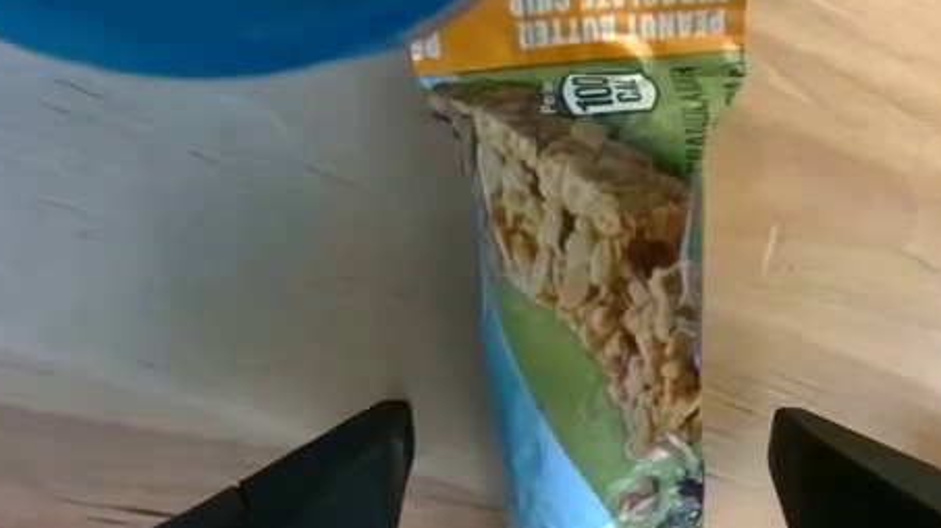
In the gripper frame, what's the up/down move from the current aim to the granola bars @ (x=599, y=339)? No need to be exact. Answer in a sentence.
=> The end-effector-frame vertical offset from the gripper line to the granola bars @ (x=599, y=339) comes out to 3 cm up.
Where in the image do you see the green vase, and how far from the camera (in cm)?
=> I can't spot any green vase.
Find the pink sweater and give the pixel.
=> There isn't a pink sweater in this view.
